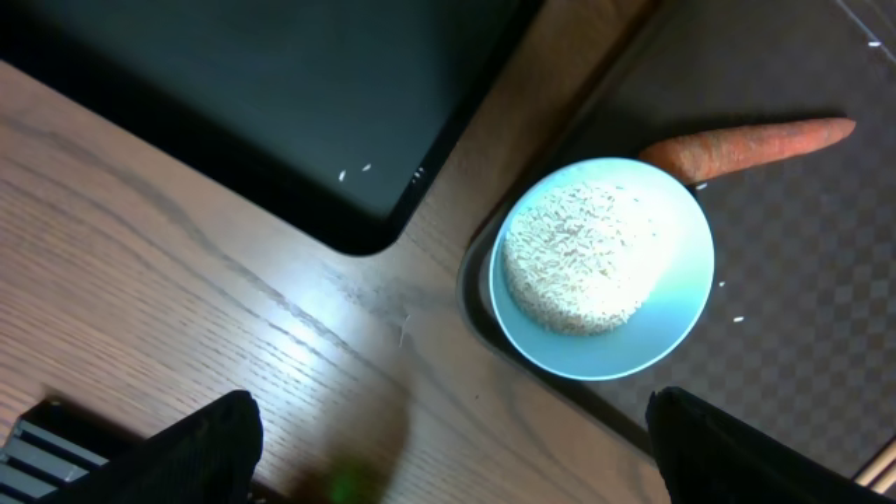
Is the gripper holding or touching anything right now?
No, the gripper does not appear to be holding anything.
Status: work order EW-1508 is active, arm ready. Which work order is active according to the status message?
EW-1508
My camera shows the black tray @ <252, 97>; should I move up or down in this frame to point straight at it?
up
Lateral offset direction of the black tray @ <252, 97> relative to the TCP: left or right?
left
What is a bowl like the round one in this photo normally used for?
It is normally used for holding or serving food.
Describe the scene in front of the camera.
A pale blue bowl of white rice grains sits near the corner of a dark textured tray, with an orange carrot beside it. Another dark tray with a few stray grains lies on the wooden table at the upper left. Dark gripper fingers show along the bottom edge.
